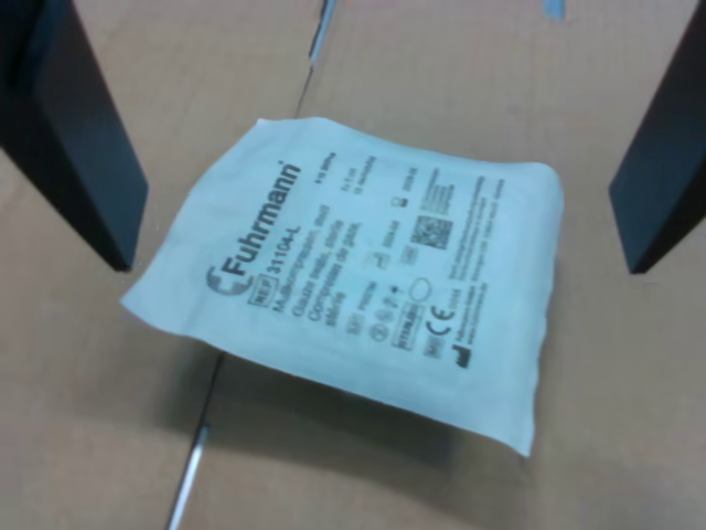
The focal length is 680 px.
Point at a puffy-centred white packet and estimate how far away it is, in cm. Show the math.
Position in the image: (349, 260)
Opposite edges: (191, 191), (545, 313)
Size in pixels = √((545 - 191)² + (313 - 191)²) = 374 px
Actual size ≈ 9.1 cm
Distance from the camera = focal length × actual size / size in pixels = 680 × 9.1 / 374 = 16.5 cm
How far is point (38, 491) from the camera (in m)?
0.151
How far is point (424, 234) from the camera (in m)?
0.158
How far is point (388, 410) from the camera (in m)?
0.162
